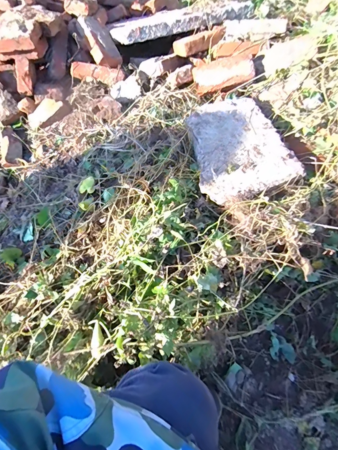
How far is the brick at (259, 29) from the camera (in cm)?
122.6
